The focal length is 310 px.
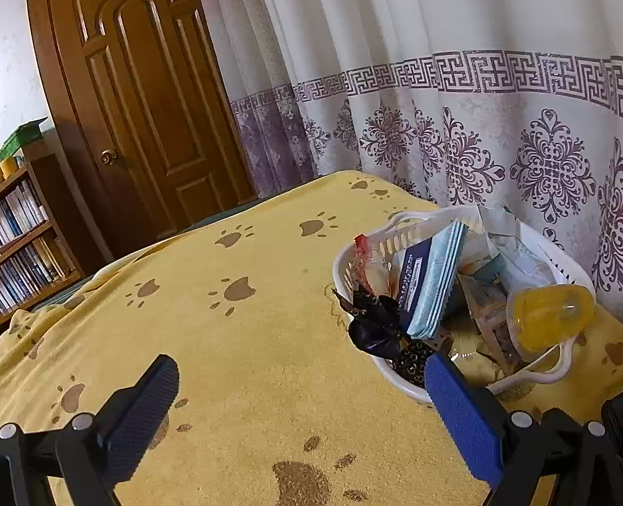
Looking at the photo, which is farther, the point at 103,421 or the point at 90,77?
the point at 90,77

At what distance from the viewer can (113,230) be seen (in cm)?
123.4

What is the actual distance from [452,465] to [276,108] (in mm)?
998

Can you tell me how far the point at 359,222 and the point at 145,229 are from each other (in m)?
1.21

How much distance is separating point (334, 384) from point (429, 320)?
0.378 ft

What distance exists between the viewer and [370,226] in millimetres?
405

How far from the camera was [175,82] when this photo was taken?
42.48 inches

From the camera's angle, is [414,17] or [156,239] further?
[156,239]

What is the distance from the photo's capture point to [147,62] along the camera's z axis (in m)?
0.99

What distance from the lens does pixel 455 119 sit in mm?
316

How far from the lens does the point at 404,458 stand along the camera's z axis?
0.16 meters

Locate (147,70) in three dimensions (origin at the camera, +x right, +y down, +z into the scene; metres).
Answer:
(-0.688, -0.793, 1.007)

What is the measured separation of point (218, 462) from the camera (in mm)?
180

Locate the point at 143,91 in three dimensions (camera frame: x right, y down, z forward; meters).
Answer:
(-0.705, -0.703, 1.042)

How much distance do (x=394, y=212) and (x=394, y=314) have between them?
0.29 m

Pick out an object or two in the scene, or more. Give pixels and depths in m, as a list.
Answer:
- wooden door (144, 103): 1.065 m
- yellow jelly cup (549, 313): 0.126 m
- dark wrapped candy (374, 328): 0.152 m
- white perforated basket (410, 388): 0.129 m
- dark box (434, 278): 0.141 m

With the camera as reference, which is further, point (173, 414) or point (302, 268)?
point (302, 268)

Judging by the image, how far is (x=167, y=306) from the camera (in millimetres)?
360
